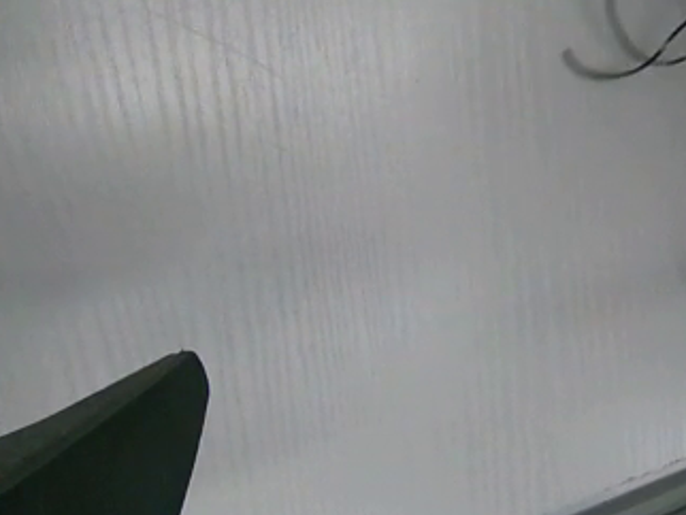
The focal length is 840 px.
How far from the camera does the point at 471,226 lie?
0.256 meters

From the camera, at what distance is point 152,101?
0.218m

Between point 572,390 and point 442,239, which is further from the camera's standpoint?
point 572,390

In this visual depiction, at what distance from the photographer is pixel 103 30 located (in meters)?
0.211

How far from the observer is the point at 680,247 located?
28.5cm

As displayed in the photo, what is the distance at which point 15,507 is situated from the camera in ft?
0.299

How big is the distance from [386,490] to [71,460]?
0.571ft

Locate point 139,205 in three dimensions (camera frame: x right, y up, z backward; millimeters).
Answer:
(-52, 13, -221)

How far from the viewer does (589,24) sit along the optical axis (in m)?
0.257

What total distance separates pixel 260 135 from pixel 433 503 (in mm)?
131

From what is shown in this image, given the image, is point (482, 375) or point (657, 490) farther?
point (657, 490)

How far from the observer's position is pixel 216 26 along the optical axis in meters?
0.220

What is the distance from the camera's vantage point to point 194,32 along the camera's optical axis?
0.218m

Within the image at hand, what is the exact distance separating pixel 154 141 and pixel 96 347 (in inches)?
2.18

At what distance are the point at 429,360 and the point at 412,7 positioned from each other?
10.6 centimetres

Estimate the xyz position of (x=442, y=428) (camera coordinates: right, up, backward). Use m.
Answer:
(0.031, -0.056, -0.266)

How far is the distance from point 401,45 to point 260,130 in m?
0.047

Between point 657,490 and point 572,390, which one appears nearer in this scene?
point 572,390

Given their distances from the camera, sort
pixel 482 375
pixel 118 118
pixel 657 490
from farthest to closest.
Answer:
pixel 657 490 → pixel 482 375 → pixel 118 118

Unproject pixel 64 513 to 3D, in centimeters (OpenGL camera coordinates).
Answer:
(-3.3, -3.0, -10.1)

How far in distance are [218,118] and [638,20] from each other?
0.138 meters

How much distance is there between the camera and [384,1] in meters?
0.234

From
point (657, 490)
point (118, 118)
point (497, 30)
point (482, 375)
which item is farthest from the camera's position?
point (657, 490)
